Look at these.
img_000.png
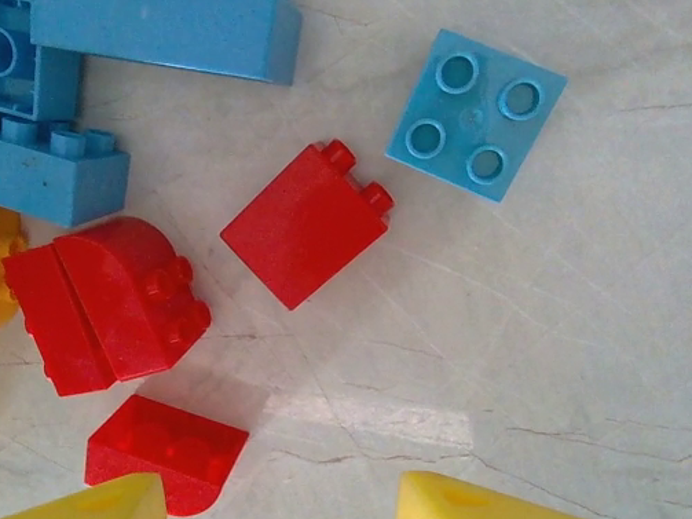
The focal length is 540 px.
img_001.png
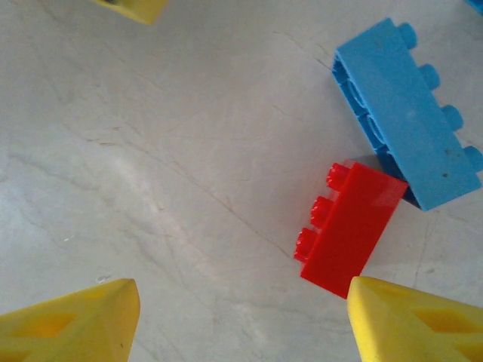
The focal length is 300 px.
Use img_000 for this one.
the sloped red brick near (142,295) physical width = 4 centimetres
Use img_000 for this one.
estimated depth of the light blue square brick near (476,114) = 13 centimetres
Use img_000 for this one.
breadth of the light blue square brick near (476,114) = 3 centimetres
